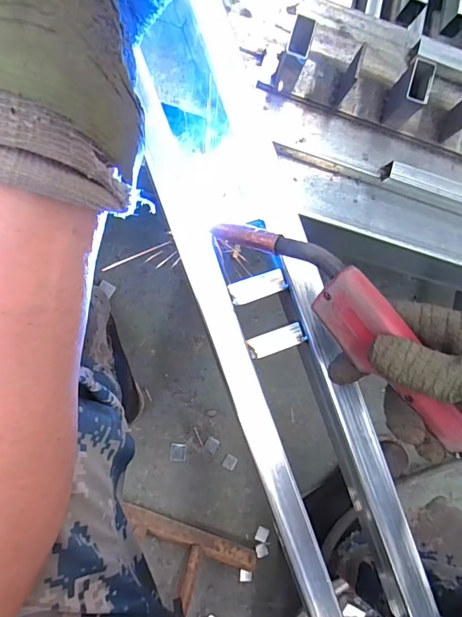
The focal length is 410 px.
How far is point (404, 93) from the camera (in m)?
0.391
